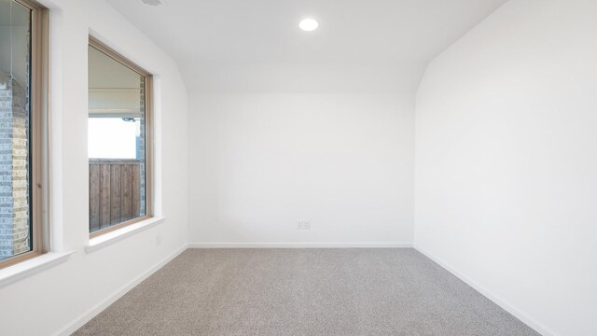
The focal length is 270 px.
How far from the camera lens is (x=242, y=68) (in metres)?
3.50

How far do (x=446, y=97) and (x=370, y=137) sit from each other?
108 centimetres

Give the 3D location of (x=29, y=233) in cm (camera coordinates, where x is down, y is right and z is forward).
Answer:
(42, -173, 171)

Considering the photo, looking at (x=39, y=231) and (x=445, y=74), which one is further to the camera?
(x=445, y=74)

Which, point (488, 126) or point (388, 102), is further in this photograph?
point (388, 102)

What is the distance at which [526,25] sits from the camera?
1.99m

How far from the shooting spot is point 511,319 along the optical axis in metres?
2.02

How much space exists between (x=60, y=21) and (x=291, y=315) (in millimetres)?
2623

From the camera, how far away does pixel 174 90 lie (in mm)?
3379

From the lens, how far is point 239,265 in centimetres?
309

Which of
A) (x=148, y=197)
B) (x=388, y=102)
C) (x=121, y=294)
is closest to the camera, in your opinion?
(x=121, y=294)

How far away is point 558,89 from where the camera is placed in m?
1.76

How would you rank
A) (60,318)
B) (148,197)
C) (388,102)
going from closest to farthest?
(60,318), (148,197), (388,102)

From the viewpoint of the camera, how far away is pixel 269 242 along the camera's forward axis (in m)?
3.80

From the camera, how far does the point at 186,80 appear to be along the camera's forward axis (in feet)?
11.9

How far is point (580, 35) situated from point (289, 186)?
306 cm

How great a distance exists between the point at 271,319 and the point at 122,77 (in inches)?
104

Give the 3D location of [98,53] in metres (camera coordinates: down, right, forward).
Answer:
(-0.97, -1.71, 2.27)

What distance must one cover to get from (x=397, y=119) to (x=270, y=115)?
1806mm

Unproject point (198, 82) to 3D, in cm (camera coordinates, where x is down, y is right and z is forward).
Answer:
(-117, -137, 365)

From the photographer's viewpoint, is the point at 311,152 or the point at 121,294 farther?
the point at 311,152

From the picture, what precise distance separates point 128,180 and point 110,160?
0.33 meters

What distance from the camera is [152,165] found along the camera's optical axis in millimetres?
3059
